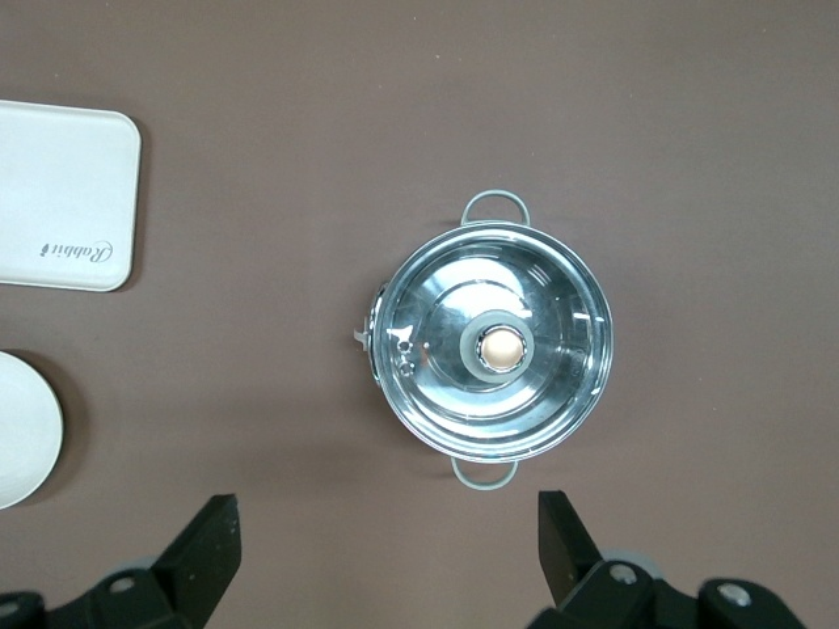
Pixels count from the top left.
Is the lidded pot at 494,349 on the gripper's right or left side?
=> right
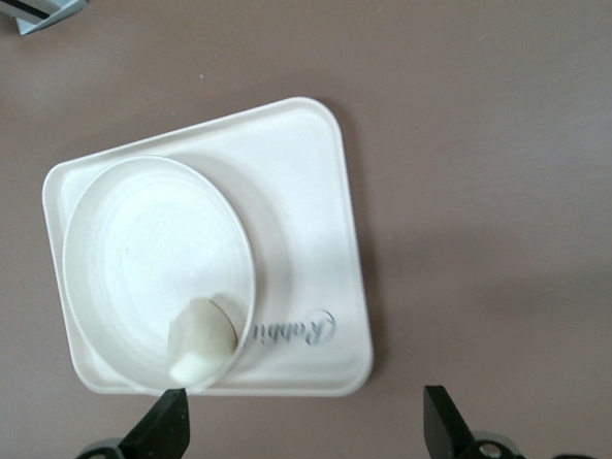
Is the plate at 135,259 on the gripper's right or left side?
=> left
